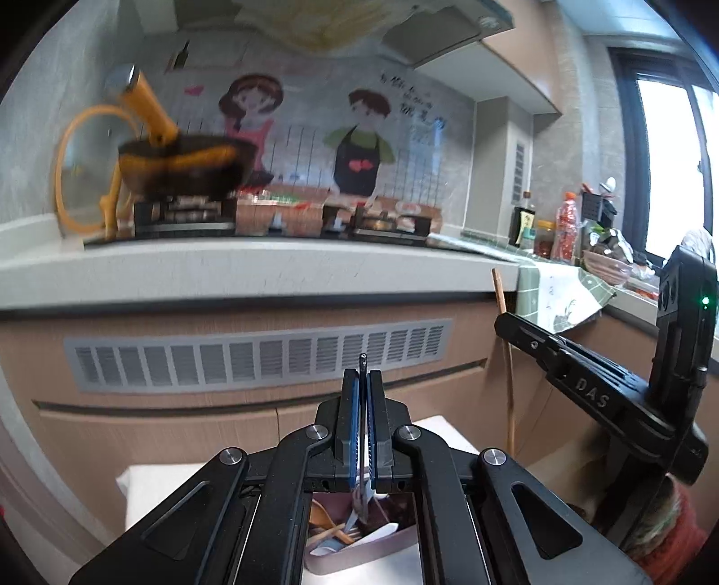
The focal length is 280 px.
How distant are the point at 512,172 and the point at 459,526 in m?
1.208

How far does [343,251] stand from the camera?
0.303 m

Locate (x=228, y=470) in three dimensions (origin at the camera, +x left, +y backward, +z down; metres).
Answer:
(0.036, -0.059, 0.045)

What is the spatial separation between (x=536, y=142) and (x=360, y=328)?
1.199 metres

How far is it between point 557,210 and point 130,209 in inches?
52.94

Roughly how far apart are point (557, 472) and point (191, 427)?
1112 millimetres

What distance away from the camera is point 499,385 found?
62.8cm

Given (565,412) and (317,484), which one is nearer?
(317,484)

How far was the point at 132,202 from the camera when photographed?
346mm

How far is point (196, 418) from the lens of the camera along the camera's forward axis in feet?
1.041

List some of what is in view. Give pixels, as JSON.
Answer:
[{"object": "thin metal utensil", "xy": [361, 360]}, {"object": "pink utensil box", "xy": [359, 555]}]

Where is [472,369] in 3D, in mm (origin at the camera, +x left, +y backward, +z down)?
(-243, -556, 142)

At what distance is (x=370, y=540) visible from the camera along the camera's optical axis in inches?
7.71

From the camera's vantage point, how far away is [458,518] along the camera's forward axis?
4.5cm

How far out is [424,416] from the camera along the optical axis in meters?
0.520

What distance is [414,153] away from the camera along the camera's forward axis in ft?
3.028

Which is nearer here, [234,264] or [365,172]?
[234,264]

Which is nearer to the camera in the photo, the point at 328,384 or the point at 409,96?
the point at 328,384
